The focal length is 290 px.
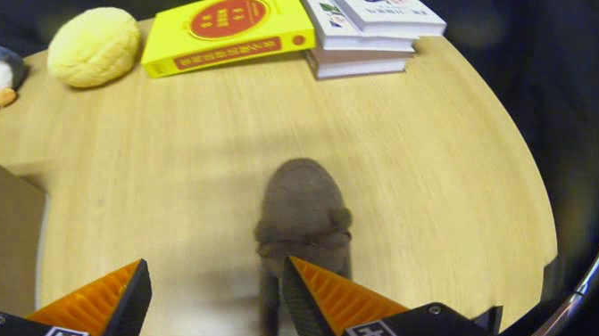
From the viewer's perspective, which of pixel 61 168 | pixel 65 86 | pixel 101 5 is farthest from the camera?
pixel 101 5

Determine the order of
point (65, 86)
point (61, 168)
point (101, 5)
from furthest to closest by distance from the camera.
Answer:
point (101, 5), point (65, 86), point (61, 168)

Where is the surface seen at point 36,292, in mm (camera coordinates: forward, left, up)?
(221, 303, -195)

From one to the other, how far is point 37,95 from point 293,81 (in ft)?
1.600

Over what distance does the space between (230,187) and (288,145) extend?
0.092 metres

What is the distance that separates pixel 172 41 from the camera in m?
0.394

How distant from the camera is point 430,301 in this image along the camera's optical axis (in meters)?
0.273

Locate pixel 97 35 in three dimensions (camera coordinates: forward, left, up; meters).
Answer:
(0.317, 0.287, 0.231)

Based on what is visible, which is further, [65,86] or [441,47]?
[441,47]

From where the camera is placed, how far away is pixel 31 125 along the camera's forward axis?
0.344 metres

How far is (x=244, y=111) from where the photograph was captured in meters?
0.385

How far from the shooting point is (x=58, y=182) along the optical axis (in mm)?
304

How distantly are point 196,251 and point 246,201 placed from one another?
0.085 m

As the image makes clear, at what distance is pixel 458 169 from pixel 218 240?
1.031 feet

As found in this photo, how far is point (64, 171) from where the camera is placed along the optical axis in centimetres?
31.3

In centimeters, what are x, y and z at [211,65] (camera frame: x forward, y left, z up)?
(40.7, 12.9, 18.1)

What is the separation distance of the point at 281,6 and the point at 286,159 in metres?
0.291

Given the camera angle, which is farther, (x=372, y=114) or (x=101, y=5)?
(x=101, y=5)

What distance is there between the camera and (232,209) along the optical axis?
318 millimetres

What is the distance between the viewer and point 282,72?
0.427 metres

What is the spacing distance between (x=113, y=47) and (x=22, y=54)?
568 mm

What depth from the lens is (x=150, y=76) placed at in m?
0.401

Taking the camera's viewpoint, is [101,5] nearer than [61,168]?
No
